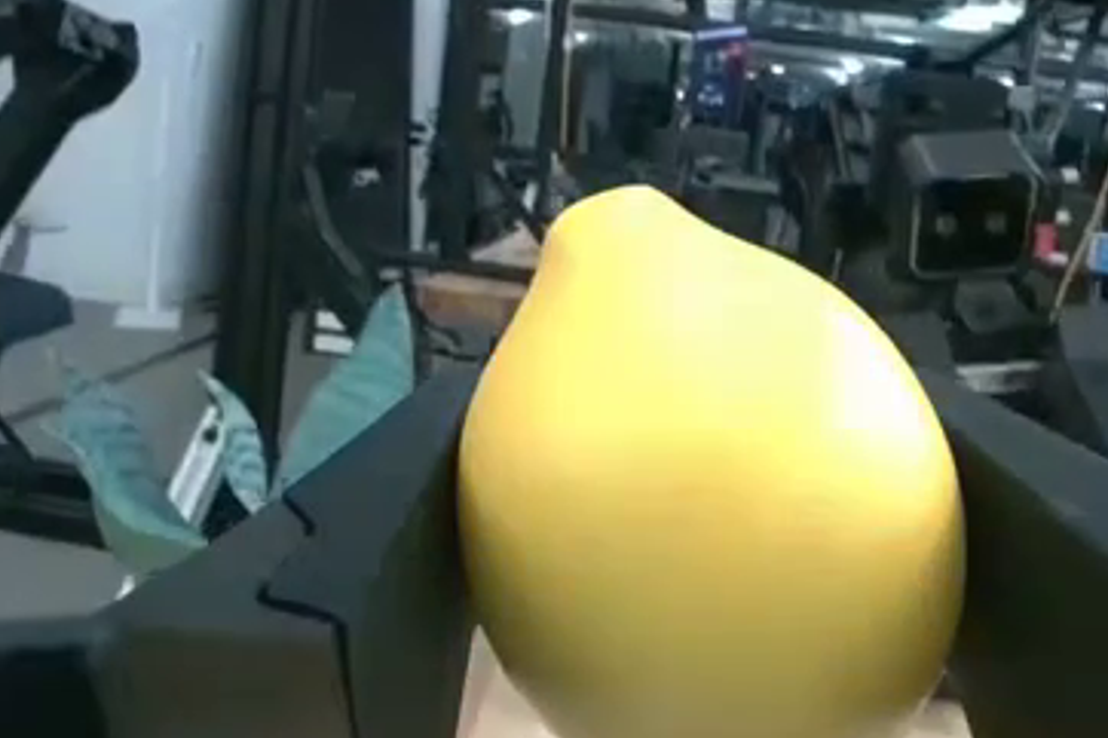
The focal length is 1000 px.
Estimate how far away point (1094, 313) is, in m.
0.355
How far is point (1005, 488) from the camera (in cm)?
8.0
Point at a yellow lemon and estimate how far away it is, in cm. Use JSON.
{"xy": [717, 519], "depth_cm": 7.3}
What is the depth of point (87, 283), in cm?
312.5
